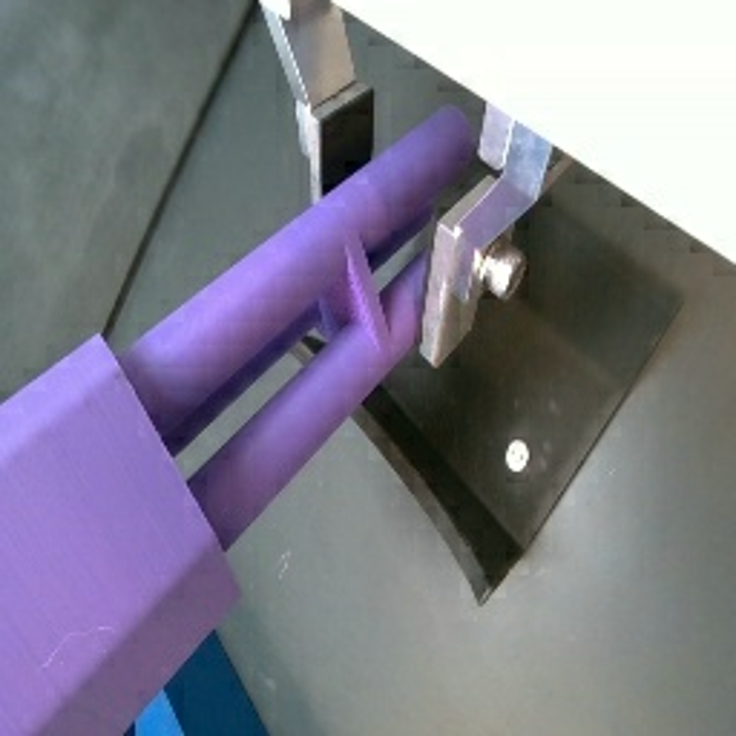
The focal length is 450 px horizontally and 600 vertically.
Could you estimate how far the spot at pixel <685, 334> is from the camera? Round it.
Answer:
About 19 centimeters.
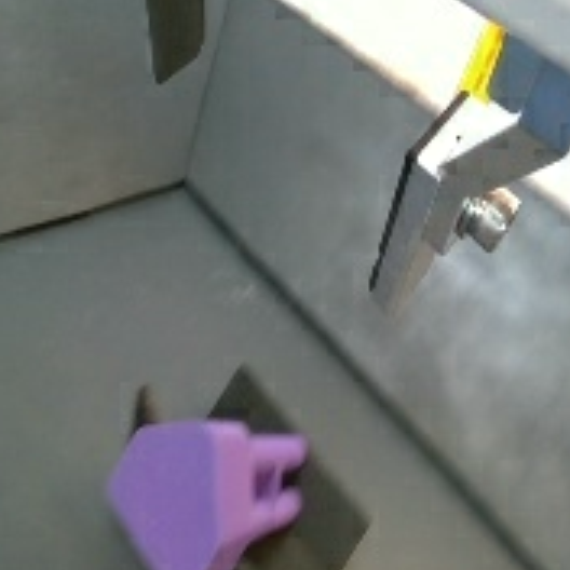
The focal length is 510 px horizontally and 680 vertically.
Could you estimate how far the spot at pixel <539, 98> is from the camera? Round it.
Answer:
About 9 centimeters.
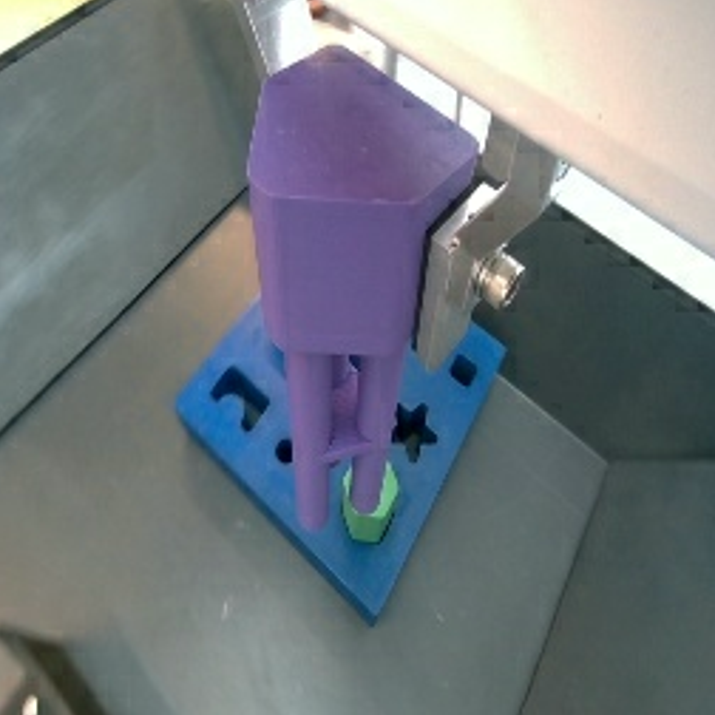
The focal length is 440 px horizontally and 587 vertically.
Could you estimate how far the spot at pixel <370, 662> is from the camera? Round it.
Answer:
About 37 centimeters.
